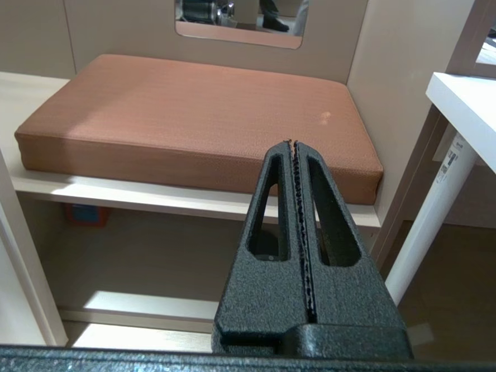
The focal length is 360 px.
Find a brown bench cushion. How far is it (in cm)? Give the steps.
Position in the image: (157, 121)
Endpoints: (38, 108), (371, 144)
Size in pixels = √((371 − 38)² + (144 − 108)²) = 335 px
Physical size ≈ 66.6 cm
Distance from the camera = focal length × physical size / size in pixels = 360 × 66.6 / 335 = 71.6 cm
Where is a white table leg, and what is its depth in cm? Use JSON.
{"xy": [459, 158], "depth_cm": 49.2}
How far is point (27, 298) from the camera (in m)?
0.674
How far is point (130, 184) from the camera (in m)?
0.684
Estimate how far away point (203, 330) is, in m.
0.904
